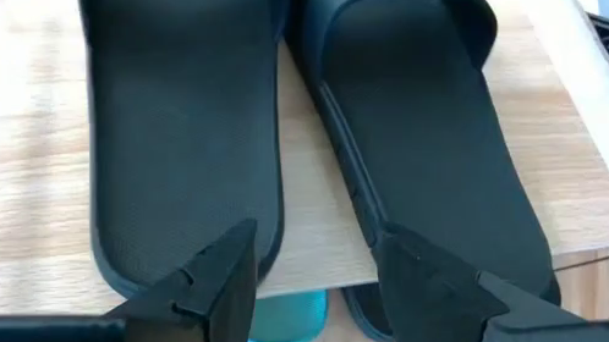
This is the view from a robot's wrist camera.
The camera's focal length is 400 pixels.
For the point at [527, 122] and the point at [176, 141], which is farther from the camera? the point at [527, 122]
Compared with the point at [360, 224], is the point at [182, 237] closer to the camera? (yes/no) yes
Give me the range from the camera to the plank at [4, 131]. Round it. 0.19 metres
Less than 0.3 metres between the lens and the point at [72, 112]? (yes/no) yes
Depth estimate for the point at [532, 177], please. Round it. 0.24 metres
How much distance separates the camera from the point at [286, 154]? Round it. 0.21 metres
